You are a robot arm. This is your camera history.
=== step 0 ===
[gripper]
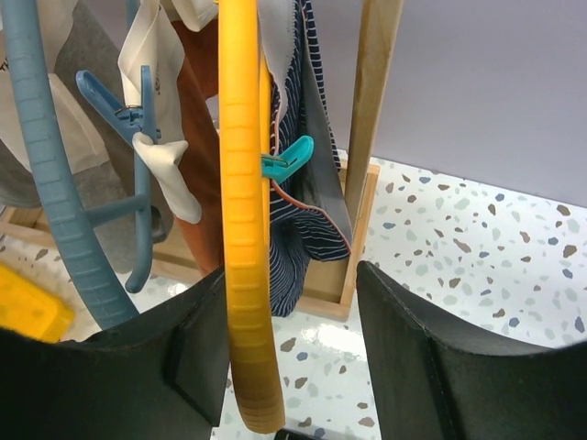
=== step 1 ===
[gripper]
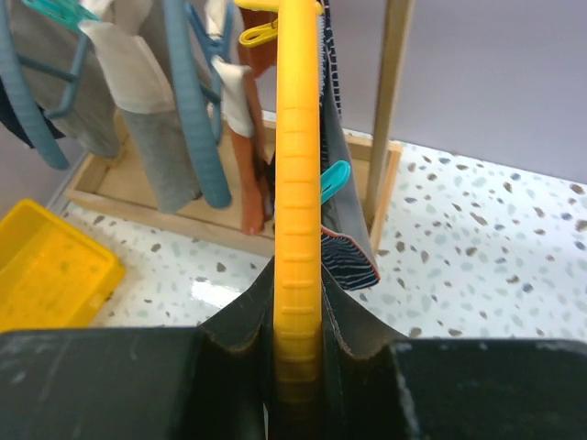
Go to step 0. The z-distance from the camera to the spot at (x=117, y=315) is 12.2cm.
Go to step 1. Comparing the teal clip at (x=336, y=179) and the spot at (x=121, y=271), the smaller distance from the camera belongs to the teal clip at (x=336, y=179).
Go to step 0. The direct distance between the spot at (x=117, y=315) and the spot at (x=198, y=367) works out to 5.0cm.
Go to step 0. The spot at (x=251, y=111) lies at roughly 9.7cm from the camera.
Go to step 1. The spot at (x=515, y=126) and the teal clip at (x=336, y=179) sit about 53.5cm from each other.
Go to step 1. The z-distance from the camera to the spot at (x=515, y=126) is 55.3cm.
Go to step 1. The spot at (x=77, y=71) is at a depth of 26.4cm.
